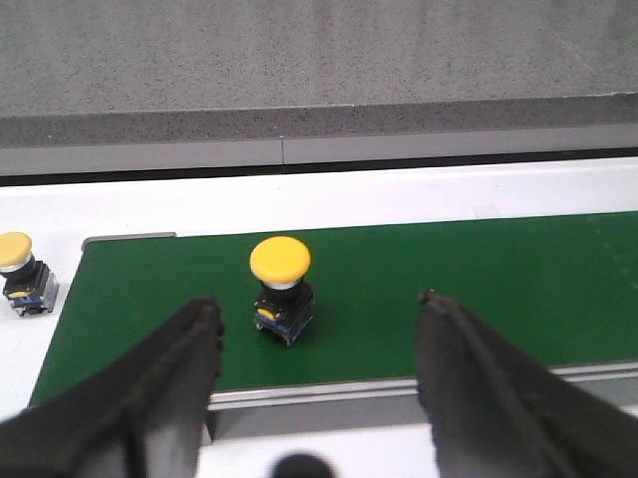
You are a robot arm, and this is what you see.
Prompt: If the image were mirrored left to right before planning, on which side, right or left, would the green conveyor belt located at [552, 281] appear?
Response: Left.

Prompt: Suppose a toss meant for the yellow button located at [280, 259] hit the green conveyor belt located at [552, 281] instead. Did it go wide to the left or right of the target, as seen by the camera?
Response: Right.

